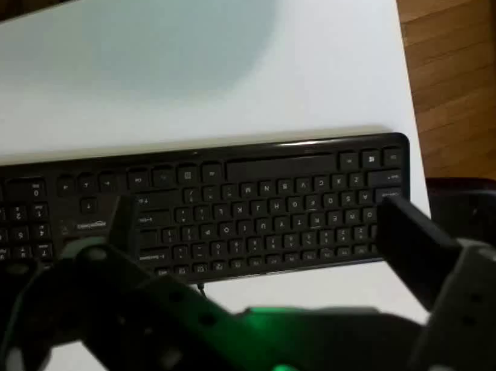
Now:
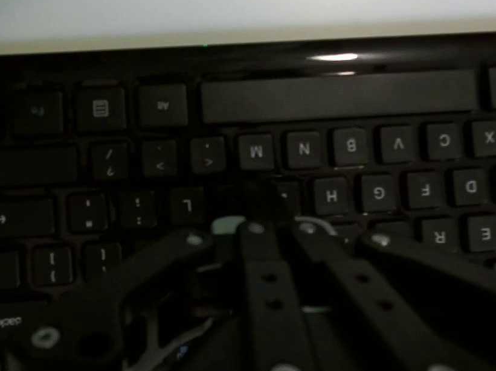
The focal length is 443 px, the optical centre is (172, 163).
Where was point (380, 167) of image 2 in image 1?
[295, 194]
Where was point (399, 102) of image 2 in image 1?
[304, 168]
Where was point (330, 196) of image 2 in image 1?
[276, 206]
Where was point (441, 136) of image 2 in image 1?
[320, 181]
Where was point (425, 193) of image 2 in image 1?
[312, 203]
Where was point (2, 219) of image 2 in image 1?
[150, 219]
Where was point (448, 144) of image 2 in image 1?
[322, 184]
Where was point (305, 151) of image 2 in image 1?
[267, 189]
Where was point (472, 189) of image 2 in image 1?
[330, 201]
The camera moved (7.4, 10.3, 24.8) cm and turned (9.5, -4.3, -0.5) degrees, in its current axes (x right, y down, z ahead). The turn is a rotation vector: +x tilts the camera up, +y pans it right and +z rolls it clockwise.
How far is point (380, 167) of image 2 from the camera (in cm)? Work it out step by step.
Match in image 1: (295, 194)
Lens distortion: small
With the camera's turn undone = (295, 194) rotated by (-9.5, 4.3, 0.5) degrees = (335, 272)
Parallax in y = 272 - 167 = 105 px
Pixels from centre = 272 - 163 = 109 px
Depth = (focal length * move down - pixels from centre * move ahead) / parallax = (443 * 10.3 - 109 * 24.8) / 105 = (4562.9 - 2703.2) / 105 = 1859.7 / 105 = 17.7 cm
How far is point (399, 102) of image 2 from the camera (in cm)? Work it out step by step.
Match in image 1: (304, 168)
Lens distortion: small
With the camera's turn undone = (304, 168) rotated by (-9.5, 4.3, 0.5) degrees = (343, 245)
Parallax in y = 245 - 102 = 143 px
Pixels from centre = 245 - 163 = 82 px
Depth = (focal length * move down - pixels from centre * move ahead) / parallax = (443 * 10.3 - 82 * 24.8) / 143 = (4562.9 - 2033.6) / 143 = 2529.3 / 143 = 17.7 cm
